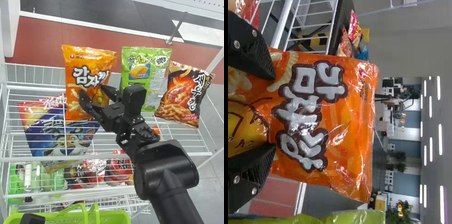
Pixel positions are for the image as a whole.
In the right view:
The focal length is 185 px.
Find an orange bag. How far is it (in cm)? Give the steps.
Location: (344, 125)
Edge pixels: (275, 174), (290, 51)
Size in the image = √((290 - 275)² + (174 - 51)²) = 124 px
Actual size ≈ 11.9 cm
Depth = focal length × actual size / size in the image = 185 × 11.9 / 124 = 17.8 cm
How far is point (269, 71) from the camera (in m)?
0.15
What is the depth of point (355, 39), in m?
1.31
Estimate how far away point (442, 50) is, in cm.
177.6
